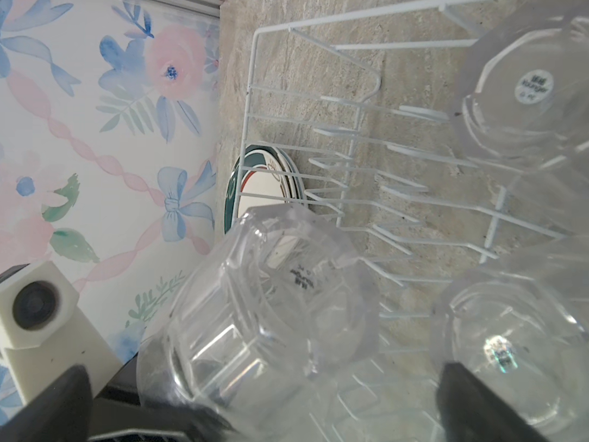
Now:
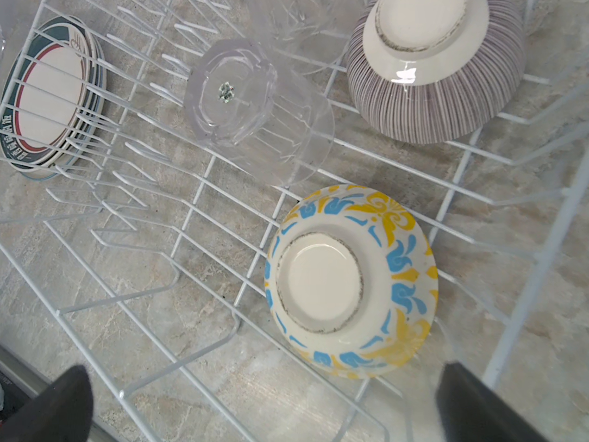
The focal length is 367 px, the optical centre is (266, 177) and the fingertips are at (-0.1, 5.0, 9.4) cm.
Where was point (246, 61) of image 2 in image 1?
[536, 326]
